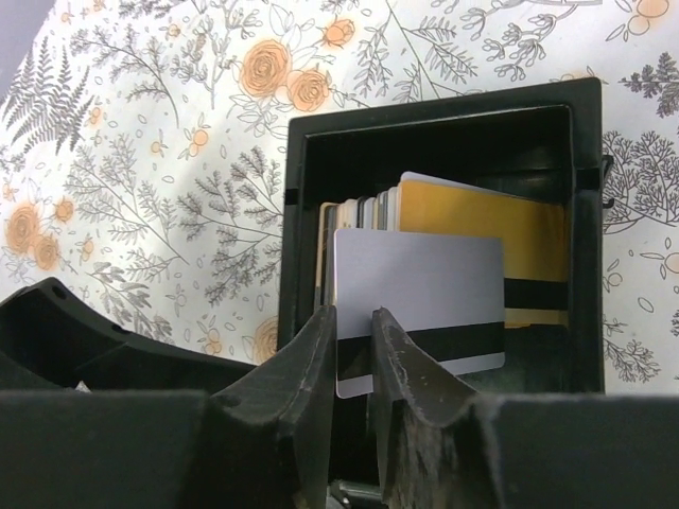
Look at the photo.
**how far between pixel (x=444, y=91) and pixel (x=255, y=40)
Answer in m. Return JSON.**
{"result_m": 0.141}

**Find out if pixel (x=164, y=60) is farther than 0.7m from the camera
Return JSON.**
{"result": false}

**Which is further off, pixel (x=444, y=91) or pixel (x=1, y=348)? Return JSON.**
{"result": "pixel (x=444, y=91)"}

**Estimate how far from the lens pixel (x=129, y=229) is. Answer in m. Return JSON.**
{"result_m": 0.346}

**How much extra distance from the camera does pixel (x=553, y=350) have compared with pixel (x=490, y=297), in m? Return JSON.**
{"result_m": 0.028}

